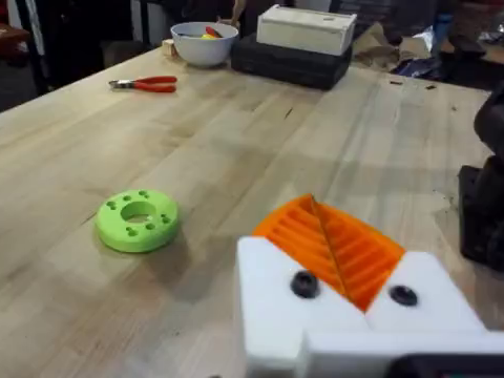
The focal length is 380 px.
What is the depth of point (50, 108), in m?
0.662
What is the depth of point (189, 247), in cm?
40.2
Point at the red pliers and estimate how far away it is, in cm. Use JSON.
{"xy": [151, 84], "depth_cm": 76.0}
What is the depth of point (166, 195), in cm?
43.5
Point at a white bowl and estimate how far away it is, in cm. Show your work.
Position in the image: (205, 53)
Opposite edges: (174, 44), (232, 44)
Apparent size = 232 - 174 = 58 px
Real size ≈ 12.6 cm
Depth = focal length · real size / apparent size = 380 · 12.6 / 58 = 82.6 cm
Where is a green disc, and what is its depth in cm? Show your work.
Position in the image: (137, 215)
Opposite edges: (96, 221), (177, 221)
Apparent size = 177 - 96 = 81 px
Real size ≈ 8.5 cm
Depth = focal length · real size / apparent size = 380 · 8.5 / 81 = 39.9 cm
